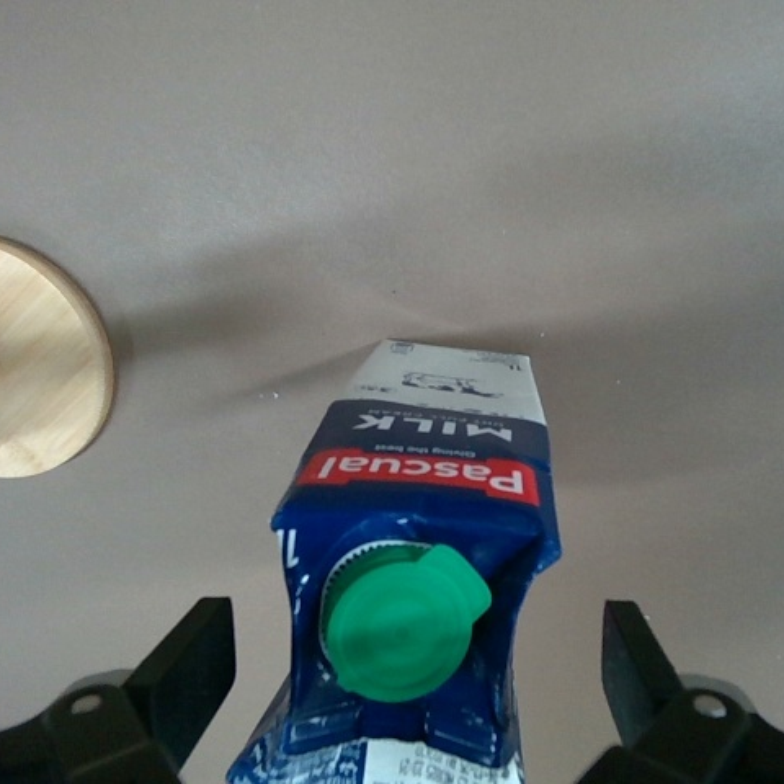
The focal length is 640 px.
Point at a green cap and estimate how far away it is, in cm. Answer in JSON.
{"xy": [404, 608], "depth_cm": 12.8}
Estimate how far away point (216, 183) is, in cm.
29.7
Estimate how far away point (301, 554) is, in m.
0.136
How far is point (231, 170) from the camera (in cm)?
29.5
